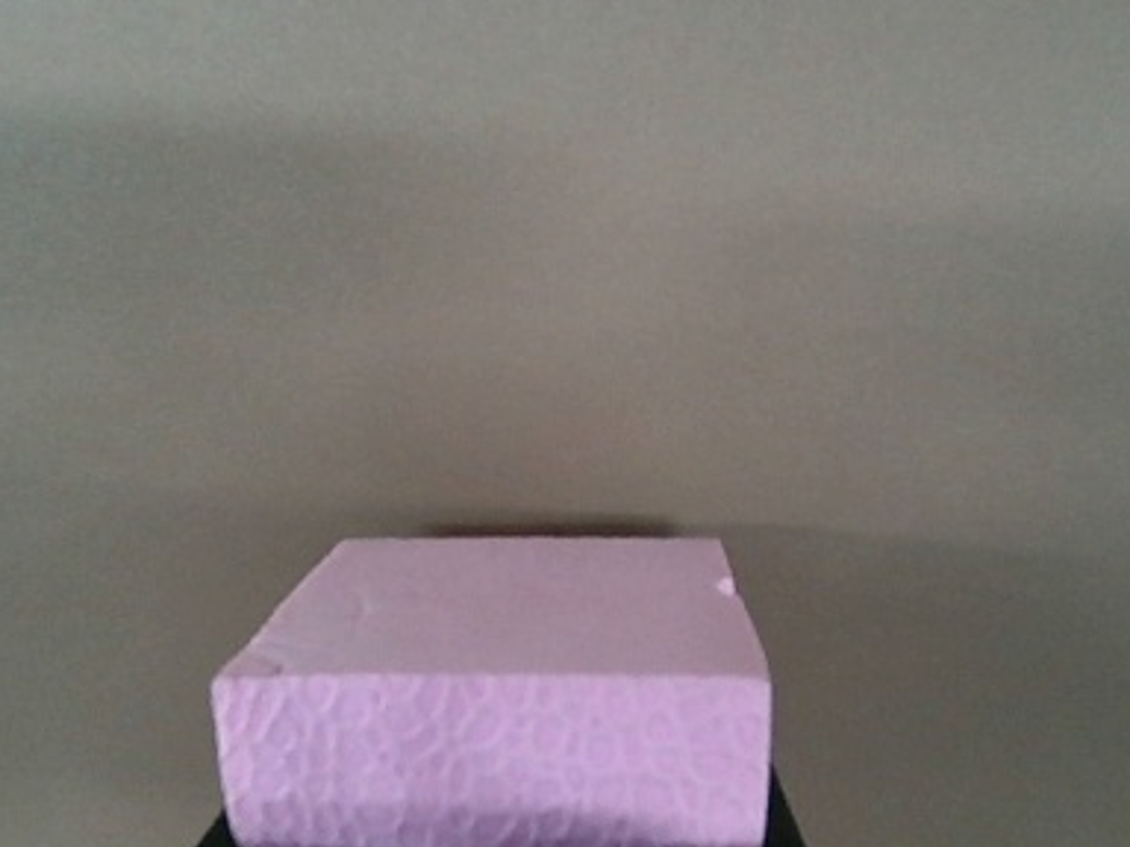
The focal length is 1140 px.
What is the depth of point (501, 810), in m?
0.121
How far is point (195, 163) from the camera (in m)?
0.173
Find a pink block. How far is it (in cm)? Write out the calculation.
Location: (498, 742)
Endpoints: (233, 823), (763, 823)
Span in the image = 763 − 233 = 530 px
Real span ≈ 5.7 cm
Distance from the camera = focal length × real span / span in the image = 1140 × 5.7 / 530 = 12.3 cm
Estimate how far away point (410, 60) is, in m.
0.166
